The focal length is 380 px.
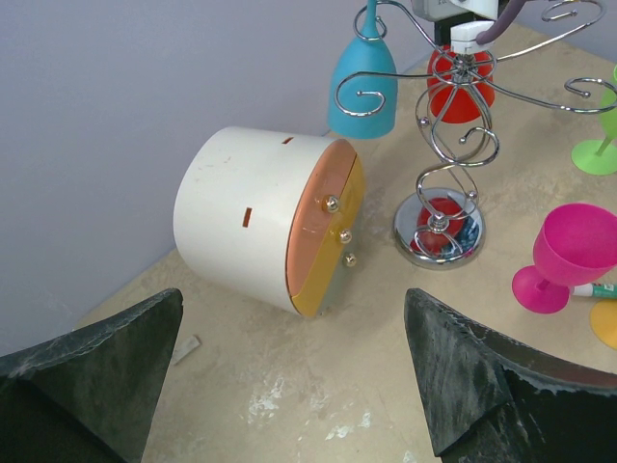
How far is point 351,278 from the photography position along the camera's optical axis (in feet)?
2.030

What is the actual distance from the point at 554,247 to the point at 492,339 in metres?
0.453

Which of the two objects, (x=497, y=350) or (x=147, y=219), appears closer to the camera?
(x=497, y=350)

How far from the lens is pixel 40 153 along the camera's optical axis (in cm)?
48.7

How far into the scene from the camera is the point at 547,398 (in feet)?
0.201

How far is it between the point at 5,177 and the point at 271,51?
0.420m

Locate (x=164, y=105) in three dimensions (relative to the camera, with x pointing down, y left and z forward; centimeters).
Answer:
(-19.2, 22.2, 55.6)

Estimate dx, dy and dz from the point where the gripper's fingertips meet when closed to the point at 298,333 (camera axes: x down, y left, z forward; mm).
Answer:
(131, 16, 446)

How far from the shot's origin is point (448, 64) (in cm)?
37.6

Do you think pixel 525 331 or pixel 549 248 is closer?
pixel 549 248

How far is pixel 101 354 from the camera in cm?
9.0

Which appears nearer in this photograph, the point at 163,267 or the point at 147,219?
the point at 147,219

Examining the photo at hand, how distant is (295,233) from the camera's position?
1.308ft

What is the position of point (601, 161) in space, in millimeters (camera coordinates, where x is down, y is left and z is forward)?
(-122, -479, 617)

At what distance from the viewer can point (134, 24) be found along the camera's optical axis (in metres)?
0.467

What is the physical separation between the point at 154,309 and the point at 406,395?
478 millimetres

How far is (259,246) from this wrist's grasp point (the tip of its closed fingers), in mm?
273

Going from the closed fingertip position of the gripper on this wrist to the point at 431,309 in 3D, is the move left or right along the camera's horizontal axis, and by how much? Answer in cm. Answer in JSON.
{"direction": "right", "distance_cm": 4.6}

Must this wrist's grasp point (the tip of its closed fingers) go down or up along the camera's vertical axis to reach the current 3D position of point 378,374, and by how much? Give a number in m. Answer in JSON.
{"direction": "down", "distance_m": 0.177}

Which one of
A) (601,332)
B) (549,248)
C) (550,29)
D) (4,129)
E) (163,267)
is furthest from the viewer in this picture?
(550,29)

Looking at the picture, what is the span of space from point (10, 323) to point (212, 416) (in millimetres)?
372

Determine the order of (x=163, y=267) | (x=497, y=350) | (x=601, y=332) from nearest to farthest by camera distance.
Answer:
1. (x=497, y=350)
2. (x=601, y=332)
3. (x=163, y=267)

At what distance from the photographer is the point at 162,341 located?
0.128 m

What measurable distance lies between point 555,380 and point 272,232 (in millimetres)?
356

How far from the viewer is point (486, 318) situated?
0.544 meters

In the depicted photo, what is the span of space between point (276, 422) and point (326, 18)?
0.651 metres

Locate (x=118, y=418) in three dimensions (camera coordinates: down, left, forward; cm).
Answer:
(4.9, 5.2, 9.9)
